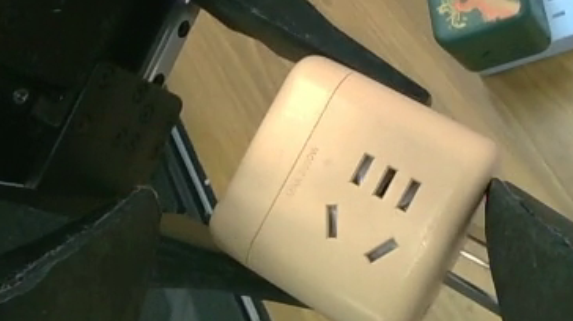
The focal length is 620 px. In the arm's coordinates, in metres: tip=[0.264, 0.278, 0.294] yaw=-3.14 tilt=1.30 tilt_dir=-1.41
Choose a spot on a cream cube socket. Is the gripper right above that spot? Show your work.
Cream cube socket: at (358, 188)
Going straight down, the gripper lands at: (329, 201)
Offset right in the picture ≈ 0.007 m
Offset up in the picture ≈ 0.003 m
Picture right, in the arm's axes = (cos(yaw), sin(yaw)) = (cos(-3.14), sin(-3.14)) = (-1.000, -0.002)
Picture up, in the arm's axes = (-sin(yaw), cos(yaw)) = (0.002, -1.000)
Move = offset right × picture right + offset up × picture up = 0.007 × (-1.000, -0.002) + 0.003 × (0.002, -1.000) = (-0.007, -0.003) m
New position = tip + move = (0.264, 0.278) + (-0.007, -0.003) = (0.257, 0.275) m
Distance to move = √((-0.007)² + (-0.003)²) = 0.008 m
Lined up (within 0.02 m)? 0.008 < 0.02, so yes
